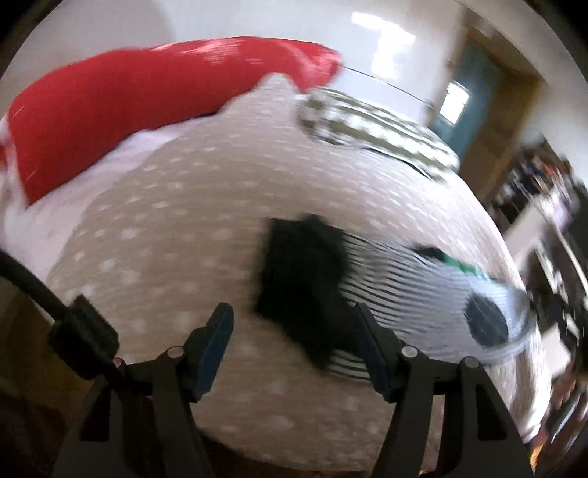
more distant of pixel column 287, row 118 / pixel column 442, row 242 = pixel column 287, row 118
pixel column 187, row 234 depth value = 20 centimetres
lens-to-pixel column 258, row 387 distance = 13 centimetres
pixel column 272, row 74 to pixel column 287, row 118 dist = 15 centimetres
pixel column 326, row 341 camera range = 16 centimetres
Distance (pixel column 258, row 387, pixel column 339, row 418) = 7 centimetres
